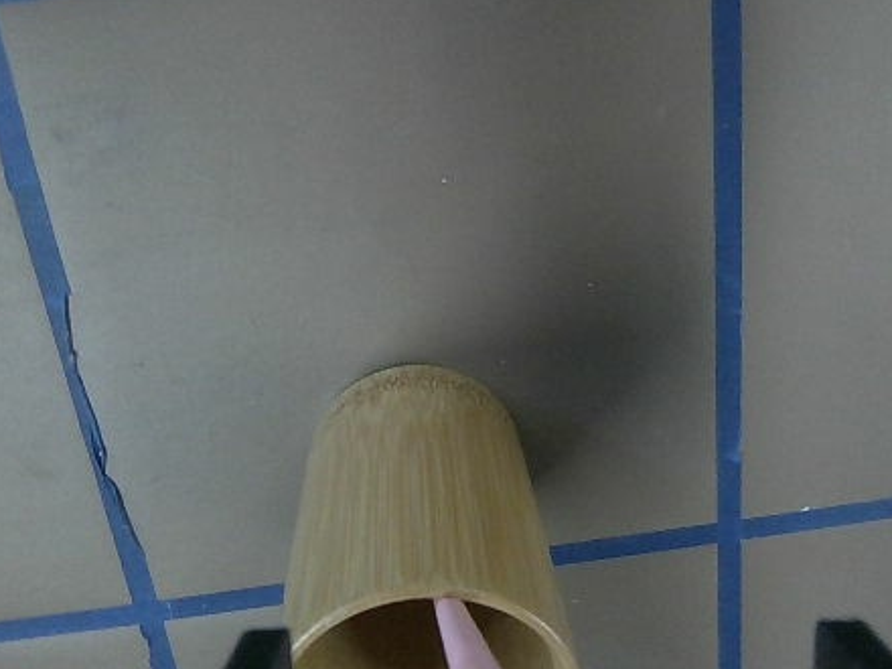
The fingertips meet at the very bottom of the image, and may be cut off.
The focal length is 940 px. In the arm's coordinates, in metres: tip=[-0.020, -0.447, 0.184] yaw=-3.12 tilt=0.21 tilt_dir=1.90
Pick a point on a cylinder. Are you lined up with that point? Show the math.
Cylinder: at (418, 509)
Where the gripper would land: (475, 309)
Gap right in the image ≈ -0.023 m
Gap up in the image ≈ -0.029 m
Image right, in the arm's axes = (cos(yaw), sin(yaw)) = (cos(-3.12), sin(-3.12)) = (-1.000, -0.022)
Image up, in the arm's axes = (-sin(yaw), cos(yaw)) = (0.022, -1.000)
Move = gap right × image right + gap up × image up = -0.023 × (-1.000, -0.022) + (-0.029) × (0.022, -1.000) = (0.022, 0.030) m
Target = tip + move = (-0.020, -0.447) + (0.022, 0.030) = (0.002, -0.417) m
Distance to move = √(0.022² + 0.030²) = 0.037 m
Lined up (within 0.02 m)? 0.037 ≥ 0.02, so no
